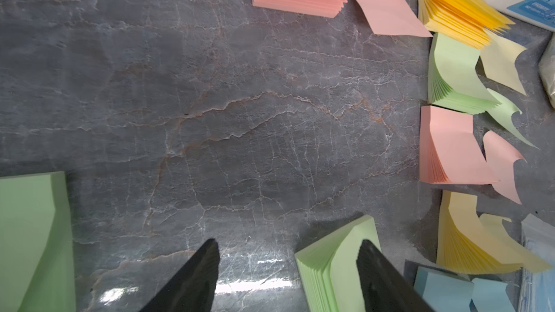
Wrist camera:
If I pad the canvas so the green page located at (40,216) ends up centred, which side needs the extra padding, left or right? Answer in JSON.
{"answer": "left"}
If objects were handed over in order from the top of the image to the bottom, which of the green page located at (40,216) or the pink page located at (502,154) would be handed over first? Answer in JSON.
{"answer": "the pink page"}
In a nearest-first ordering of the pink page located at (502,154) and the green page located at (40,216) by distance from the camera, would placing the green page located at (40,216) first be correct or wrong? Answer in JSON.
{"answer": "correct"}
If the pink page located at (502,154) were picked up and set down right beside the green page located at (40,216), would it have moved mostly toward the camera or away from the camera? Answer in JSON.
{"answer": "toward the camera"}
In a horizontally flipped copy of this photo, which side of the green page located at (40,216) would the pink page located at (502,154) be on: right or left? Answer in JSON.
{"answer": "left"}
